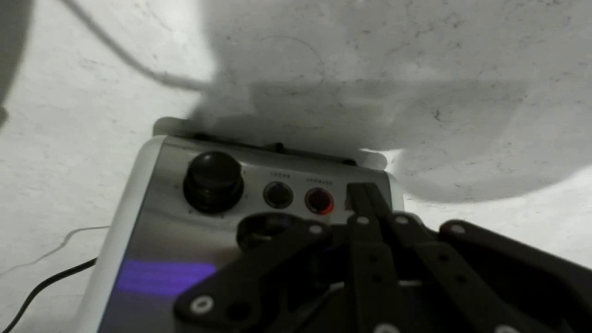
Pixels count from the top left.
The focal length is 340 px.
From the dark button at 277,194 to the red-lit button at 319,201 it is 0.024 m.
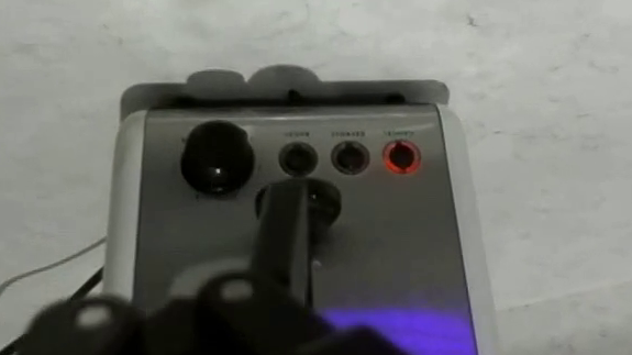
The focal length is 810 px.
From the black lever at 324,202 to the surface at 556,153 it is 0.186 m.
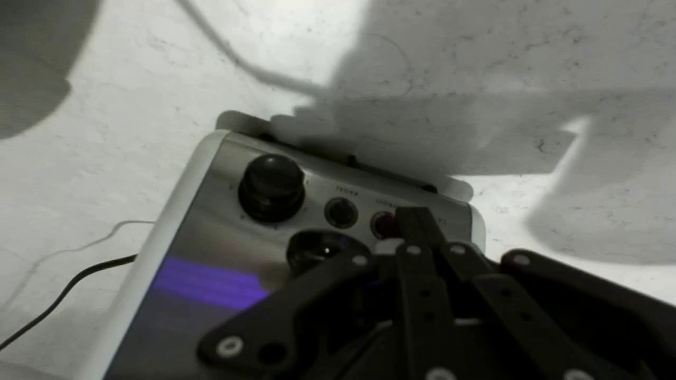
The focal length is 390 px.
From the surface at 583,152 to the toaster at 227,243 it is 0.172 m.
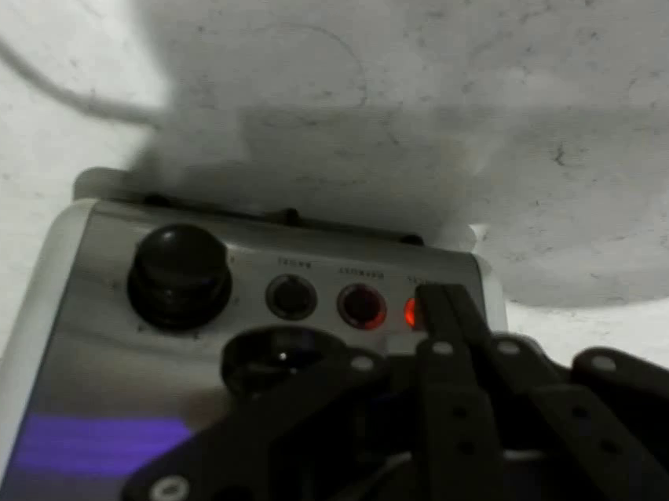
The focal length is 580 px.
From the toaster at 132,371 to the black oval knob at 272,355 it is 0.038 m.
